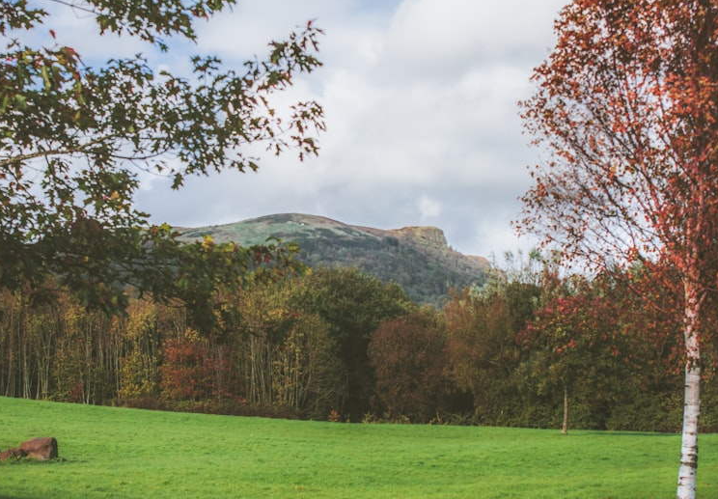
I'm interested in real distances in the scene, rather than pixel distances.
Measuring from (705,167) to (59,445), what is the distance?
92.0ft

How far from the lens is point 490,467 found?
28.5m

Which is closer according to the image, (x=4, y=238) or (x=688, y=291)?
(x=4, y=238)

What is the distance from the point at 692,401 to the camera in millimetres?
15381

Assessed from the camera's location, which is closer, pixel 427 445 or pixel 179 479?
pixel 179 479

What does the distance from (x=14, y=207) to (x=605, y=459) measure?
28441 mm

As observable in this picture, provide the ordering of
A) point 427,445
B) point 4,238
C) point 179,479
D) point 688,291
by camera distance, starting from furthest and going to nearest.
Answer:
1. point 427,445
2. point 179,479
3. point 688,291
4. point 4,238

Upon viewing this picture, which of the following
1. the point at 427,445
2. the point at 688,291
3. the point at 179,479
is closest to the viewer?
the point at 688,291

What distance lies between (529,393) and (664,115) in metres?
38.3

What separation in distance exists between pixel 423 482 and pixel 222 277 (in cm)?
1758

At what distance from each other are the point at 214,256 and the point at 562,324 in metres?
10.1

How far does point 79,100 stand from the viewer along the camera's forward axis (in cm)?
943

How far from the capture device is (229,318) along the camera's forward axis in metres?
9.50

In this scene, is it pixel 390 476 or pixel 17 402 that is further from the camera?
pixel 17 402

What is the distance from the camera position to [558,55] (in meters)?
16.6

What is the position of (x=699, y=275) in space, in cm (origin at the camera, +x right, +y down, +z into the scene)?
(705, 54, 1487)

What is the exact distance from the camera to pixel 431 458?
31.0 meters

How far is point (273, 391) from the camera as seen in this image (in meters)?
60.5

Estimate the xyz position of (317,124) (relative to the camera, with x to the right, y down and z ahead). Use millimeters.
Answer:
(-615, -1840, 10987)

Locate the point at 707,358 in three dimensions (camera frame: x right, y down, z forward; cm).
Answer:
(743, 232, 1525)

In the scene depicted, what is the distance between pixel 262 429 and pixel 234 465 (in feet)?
55.8

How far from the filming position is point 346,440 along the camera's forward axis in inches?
1574

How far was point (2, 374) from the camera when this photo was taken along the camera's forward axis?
208ft
